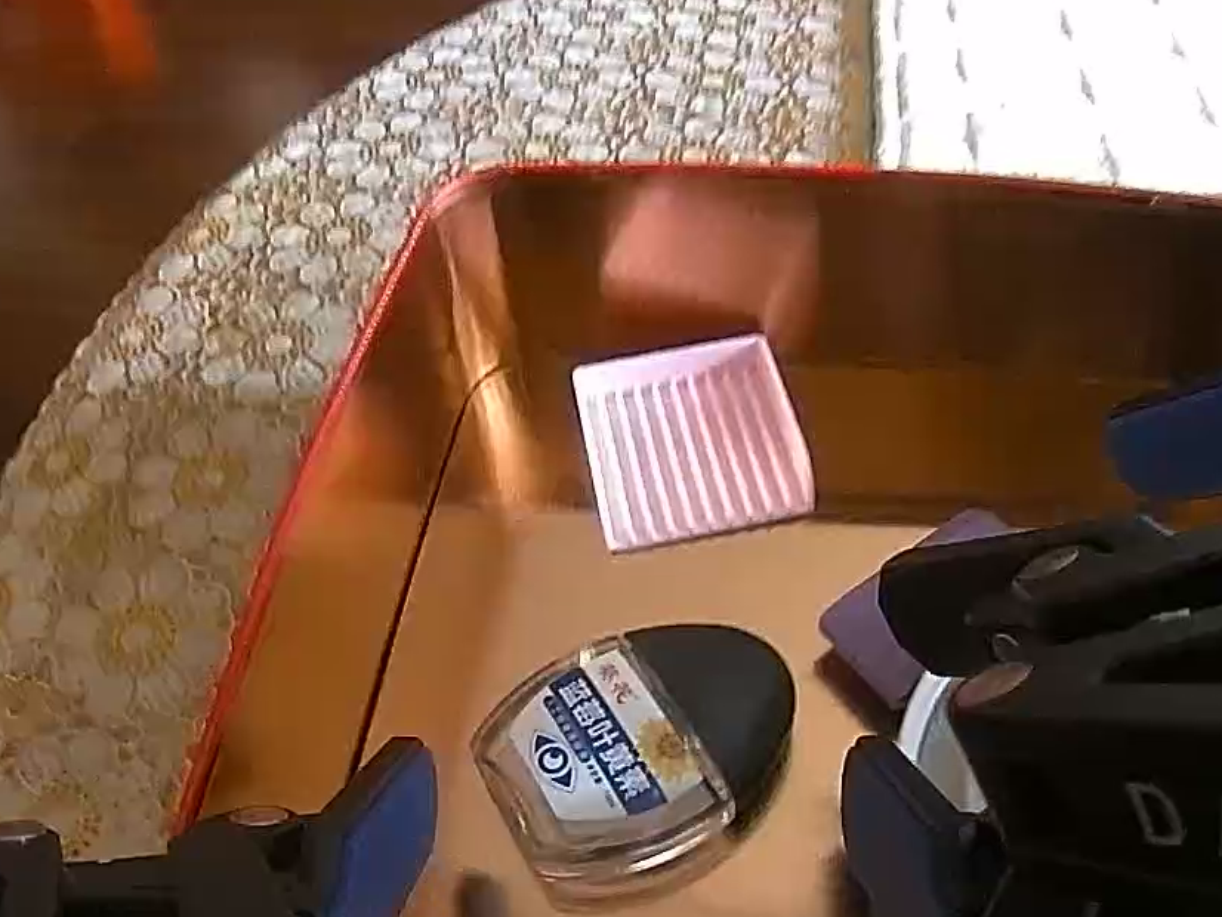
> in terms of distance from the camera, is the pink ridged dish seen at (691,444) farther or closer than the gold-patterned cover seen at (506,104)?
closer
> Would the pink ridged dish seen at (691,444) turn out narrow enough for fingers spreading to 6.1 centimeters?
yes
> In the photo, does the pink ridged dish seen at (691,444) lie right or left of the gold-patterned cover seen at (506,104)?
right
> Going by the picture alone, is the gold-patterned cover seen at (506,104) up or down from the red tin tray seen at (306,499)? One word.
up
